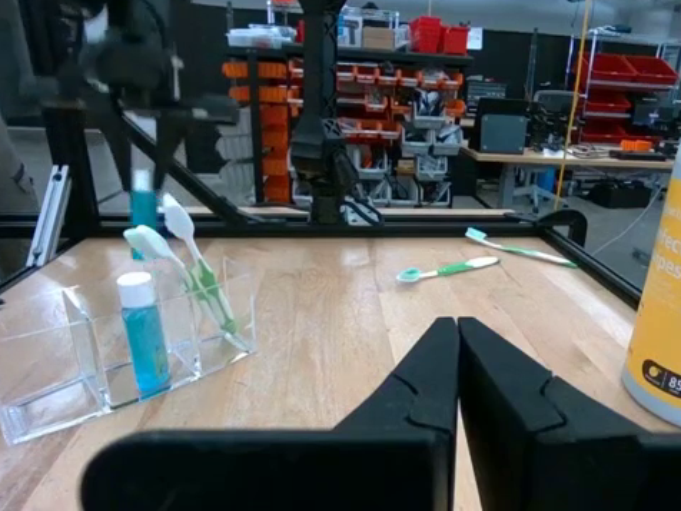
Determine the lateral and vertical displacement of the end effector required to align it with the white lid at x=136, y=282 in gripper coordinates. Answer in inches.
left by 8 / down by 3
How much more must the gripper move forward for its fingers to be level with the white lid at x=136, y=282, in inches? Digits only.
8
